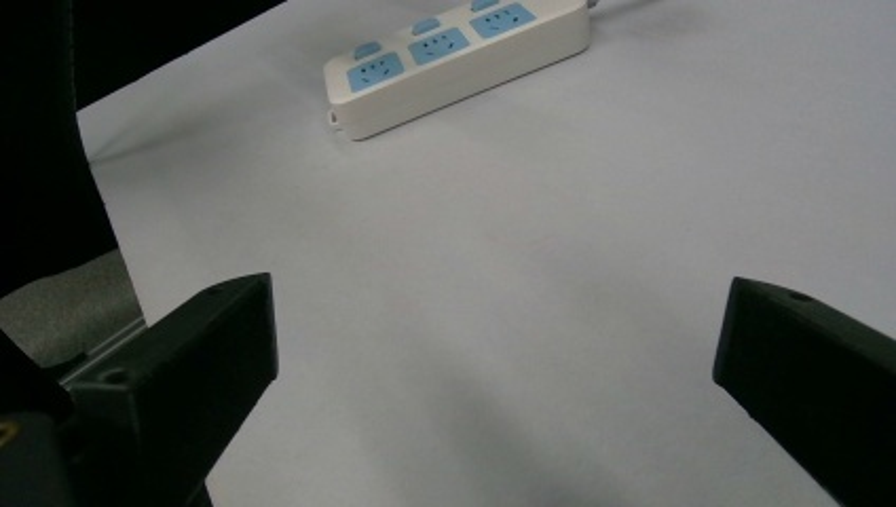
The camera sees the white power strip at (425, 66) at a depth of 27 cm.
